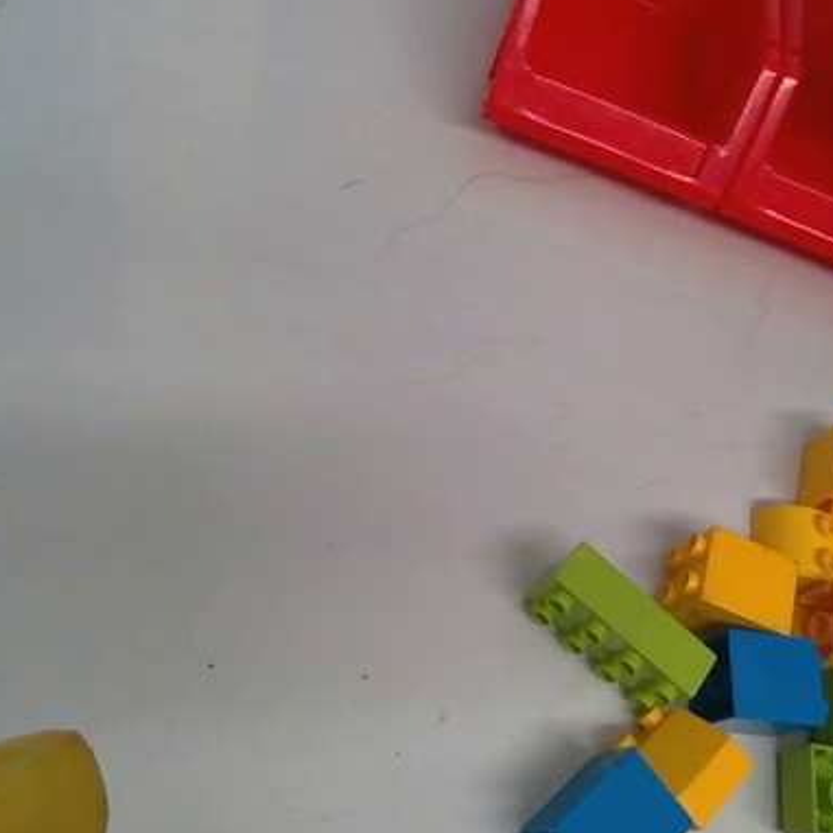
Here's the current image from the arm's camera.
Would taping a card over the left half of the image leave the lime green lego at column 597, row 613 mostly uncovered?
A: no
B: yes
B: yes
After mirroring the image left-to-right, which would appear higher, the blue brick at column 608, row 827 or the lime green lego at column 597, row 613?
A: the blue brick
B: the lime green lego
B: the lime green lego
